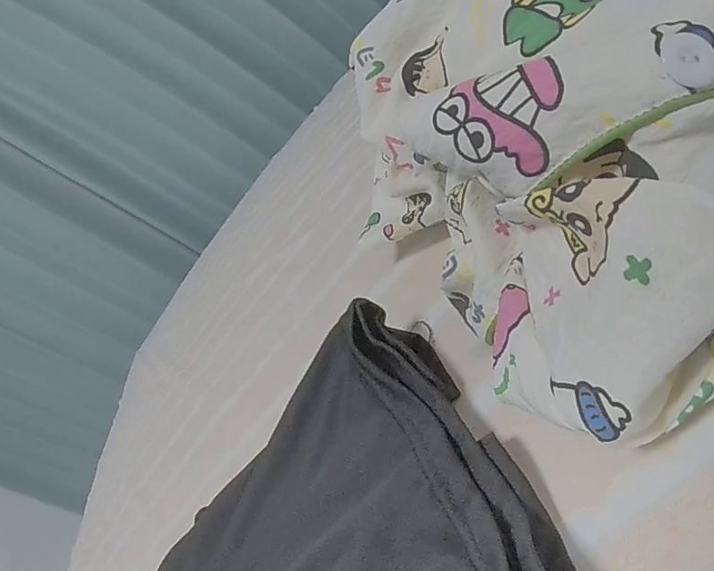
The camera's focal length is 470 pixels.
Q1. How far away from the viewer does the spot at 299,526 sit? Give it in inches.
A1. 8.5 inches

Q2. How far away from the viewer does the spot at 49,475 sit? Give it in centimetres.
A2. 204.1 centimetres

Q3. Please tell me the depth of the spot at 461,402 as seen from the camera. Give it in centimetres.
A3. 20.5 centimetres

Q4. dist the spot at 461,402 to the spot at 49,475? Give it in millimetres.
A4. 2585 millimetres

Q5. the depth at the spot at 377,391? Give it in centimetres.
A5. 22.0 centimetres

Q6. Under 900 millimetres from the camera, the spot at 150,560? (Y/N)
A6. Y

